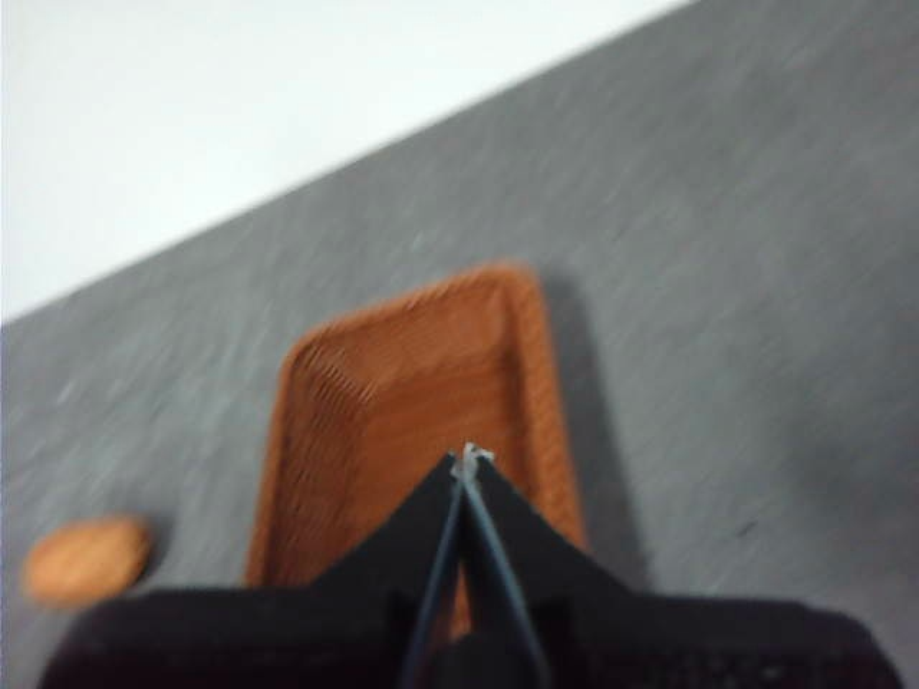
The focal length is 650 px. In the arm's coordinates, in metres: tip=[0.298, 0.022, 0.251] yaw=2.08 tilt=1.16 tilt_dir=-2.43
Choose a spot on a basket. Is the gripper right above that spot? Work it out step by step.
Basket: pixel (418, 389)
Spot straight below the gripper: below the picture
Error right in the picture ~ -0.138 m
Error up in the picture ~ 0.220 m
Picture right, in the arm's axes = (cos(yaw), sin(yaw)) = (cos(2.08), sin(2.08)) = (-0.487, 0.873)
Picture up, in the arm's axes = (-sin(yaw), cos(yaw)) = (-0.873, -0.487)
Move = error right * picture right + error up * picture up = -0.138 * (-0.487, 0.873) + 0.220 * (-0.873, -0.487) = (-0.125, -0.228) m
New position = tip + move = (0.298, 0.022) + (-0.125, -0.228) = (0.173, -0.206) m
Length of the move = sqrt((-0.125)**2 + (-0.228)**2) = 0.260 m
Lined up (within 0.02 m)? 0.260 >= 0.02, so no
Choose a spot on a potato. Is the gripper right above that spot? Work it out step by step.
Potato: pixel (86, 561)
Spot straight below the gripper: below the picture
Error right in the picture ~ -0.381 m
Error up in the picture ~ 0.123 m
Picture right, in the arm's axes = (cos(yaw), sin(yaw)) = (cos(2.08), sin(2.08)) = (-0.487, 0.873)
Picture up, in the arm's axes = (-sin(yaw), cos(yaw)) = (-0.873, -0.487)
Move = error right * picture right + error up * picture up = -0.381 * (-0.487, 0.873) + 0.123 * (-0.873, -0.487) = (0.078, -0.393) m
New position = tip + move = (0.298, 0.022) + (0.078, -0.393) = (0.376, -0.371) m
Length of the move = sqrt(0.078**2 + (-0.393)**2) = 0.401 m
Lined up (within 0.02 m)? 0.401 >= 0.02, so no
